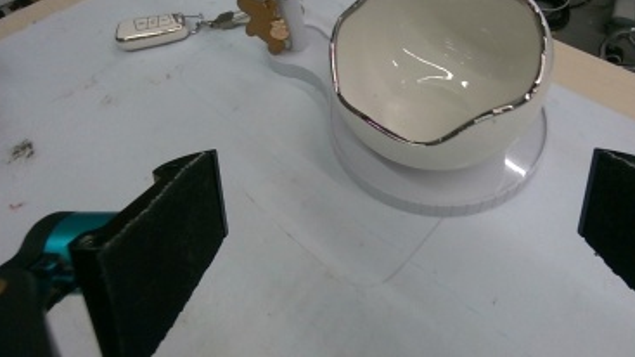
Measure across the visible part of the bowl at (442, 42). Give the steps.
Real size ≈ 12.4 cm
Edges: (333, 65), (551, 65)
Apparent size = 551 - 333 = 218 px
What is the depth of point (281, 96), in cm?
32.8
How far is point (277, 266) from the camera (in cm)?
24.1
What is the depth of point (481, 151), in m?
0.213
